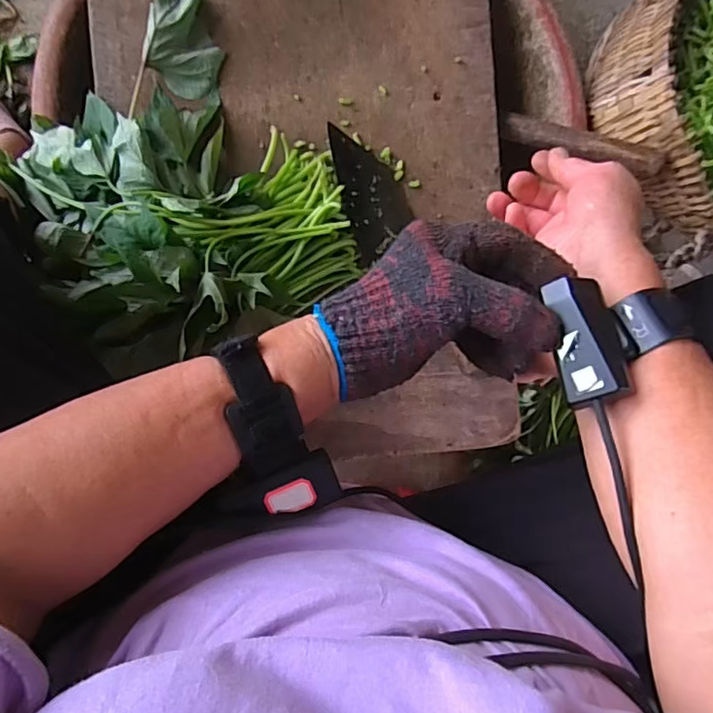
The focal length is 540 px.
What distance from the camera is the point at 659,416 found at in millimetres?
298

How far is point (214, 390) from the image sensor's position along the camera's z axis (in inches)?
10.62

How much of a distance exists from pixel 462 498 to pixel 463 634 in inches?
5.46

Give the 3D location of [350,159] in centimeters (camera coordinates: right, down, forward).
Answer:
(-0.9, -20.4, 58.8)

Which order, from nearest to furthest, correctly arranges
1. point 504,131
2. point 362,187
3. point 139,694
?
point 139,694, point 362,187, point 504,131

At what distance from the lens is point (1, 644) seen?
17.7 cm

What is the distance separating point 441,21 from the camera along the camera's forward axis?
658 mm

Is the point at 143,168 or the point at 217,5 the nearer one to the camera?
the point at 143,168

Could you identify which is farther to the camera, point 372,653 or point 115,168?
point 115,168

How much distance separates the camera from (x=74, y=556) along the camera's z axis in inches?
9.28

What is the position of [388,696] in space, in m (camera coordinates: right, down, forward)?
(0.011, 0.119, 0.182)

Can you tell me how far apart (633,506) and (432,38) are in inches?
22.49

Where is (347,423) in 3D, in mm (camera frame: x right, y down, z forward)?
(-11, 75, 594)

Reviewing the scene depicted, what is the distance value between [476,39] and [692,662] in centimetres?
65.0

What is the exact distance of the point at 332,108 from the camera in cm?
62.8

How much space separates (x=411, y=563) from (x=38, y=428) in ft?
0.641

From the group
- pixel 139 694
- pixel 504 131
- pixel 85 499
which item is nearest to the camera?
pixel 139 694

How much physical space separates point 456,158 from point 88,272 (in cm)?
41.5

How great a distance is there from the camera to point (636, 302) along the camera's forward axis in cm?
33.6

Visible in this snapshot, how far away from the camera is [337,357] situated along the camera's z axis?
294mm

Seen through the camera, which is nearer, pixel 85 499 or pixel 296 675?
pixel 296 675

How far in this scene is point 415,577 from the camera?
0.862 feet

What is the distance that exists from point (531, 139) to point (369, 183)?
0.222m
